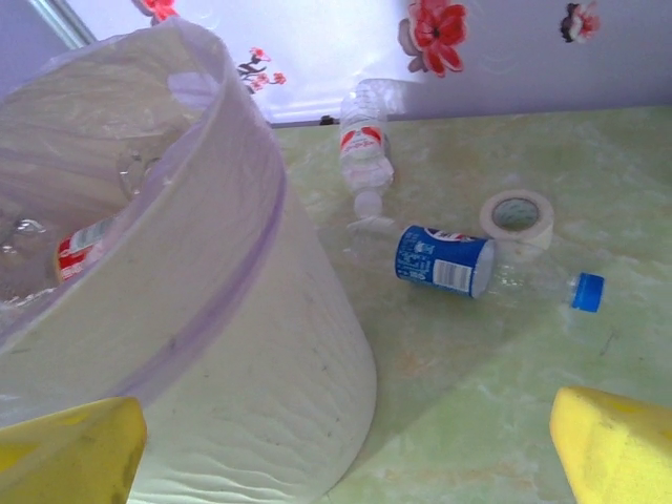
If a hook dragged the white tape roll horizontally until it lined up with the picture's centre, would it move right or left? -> Left.
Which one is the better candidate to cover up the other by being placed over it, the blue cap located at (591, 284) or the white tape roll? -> The white tape roll.
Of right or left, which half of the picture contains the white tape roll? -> Right.
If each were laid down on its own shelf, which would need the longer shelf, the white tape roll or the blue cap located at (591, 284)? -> The white tape roll.
